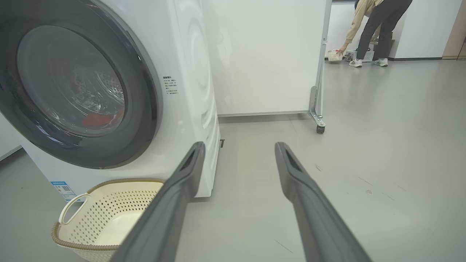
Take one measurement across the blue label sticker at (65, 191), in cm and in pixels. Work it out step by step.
True span ~ 8.6 cm
Endpoints: (57, 181), (72, 199)
Span in pixels = sqrt((72 - 57)**2 + (199 - 181)**2) = 23 px
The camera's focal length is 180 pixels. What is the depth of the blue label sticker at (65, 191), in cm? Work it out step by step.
Depth = focal length * true span / span in pixels = 180 * 8.6 / 23 = 67.3 cm
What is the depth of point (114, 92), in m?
0.499
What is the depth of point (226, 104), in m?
1.086
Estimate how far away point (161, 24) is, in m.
0.382
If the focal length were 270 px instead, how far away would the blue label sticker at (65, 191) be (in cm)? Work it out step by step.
Depth = focal length * true span / span in pixels = 270 * 8.6 / 23 = 101.0 cm
